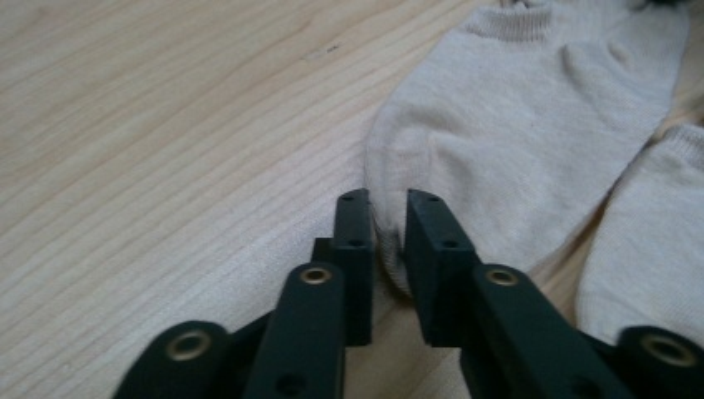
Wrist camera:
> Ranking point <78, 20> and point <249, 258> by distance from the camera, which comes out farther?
Point <78, 20>
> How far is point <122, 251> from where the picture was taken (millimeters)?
About 119 mm
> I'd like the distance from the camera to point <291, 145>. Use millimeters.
About 136 mm
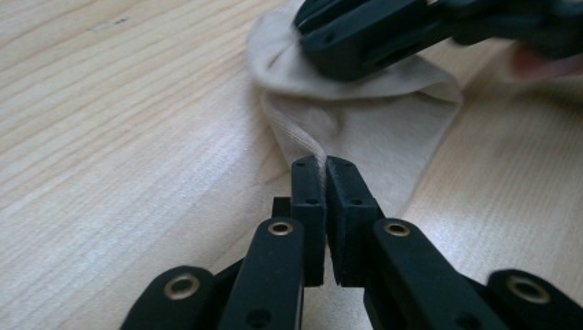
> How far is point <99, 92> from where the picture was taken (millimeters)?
About 127 mm
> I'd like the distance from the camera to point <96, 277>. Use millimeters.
About 97 mm
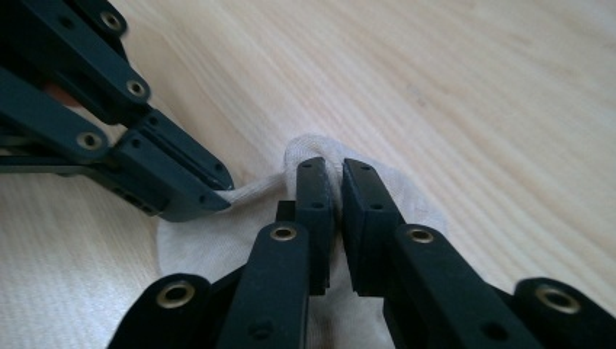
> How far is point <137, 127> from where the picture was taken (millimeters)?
About 102 mm
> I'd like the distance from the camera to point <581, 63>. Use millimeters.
About 221 mm
